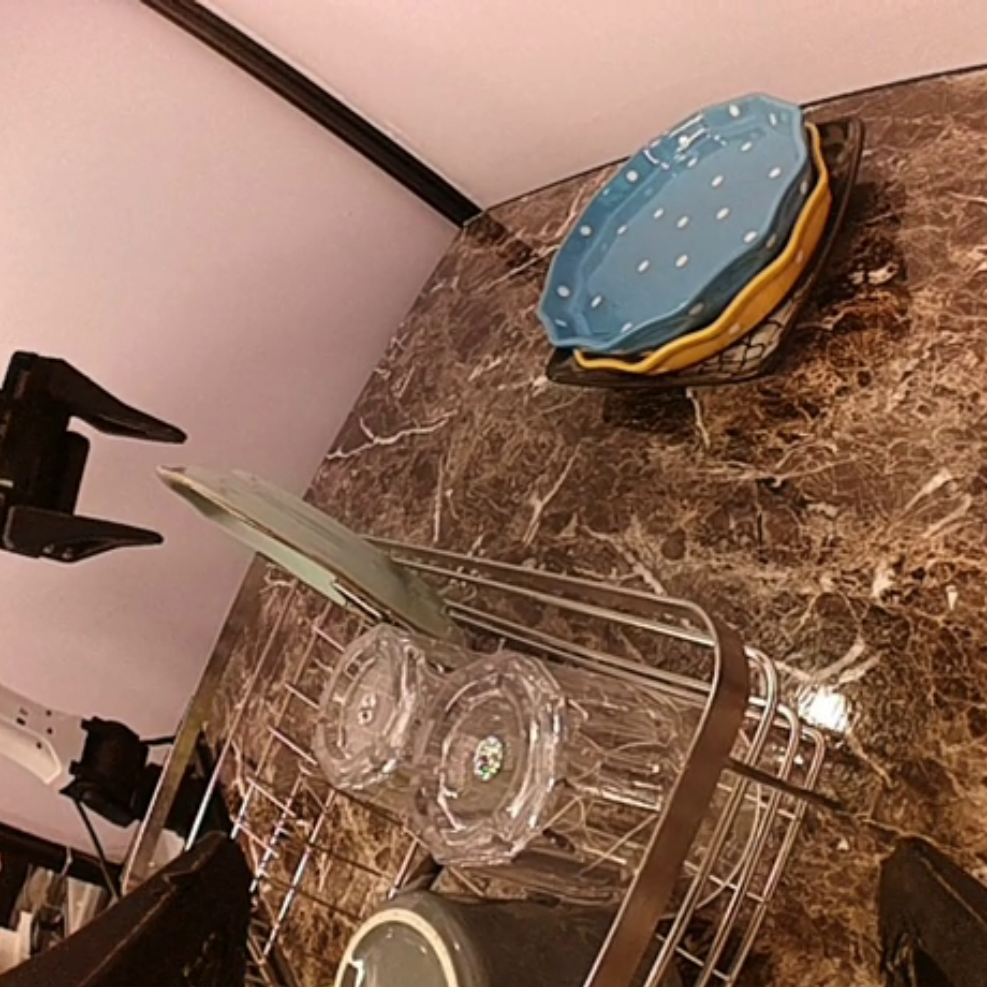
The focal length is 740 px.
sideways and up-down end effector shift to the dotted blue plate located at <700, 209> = 7.6 centimeters right / 7.7 centimeters up
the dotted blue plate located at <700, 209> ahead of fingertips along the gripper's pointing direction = 36.5 centimeters
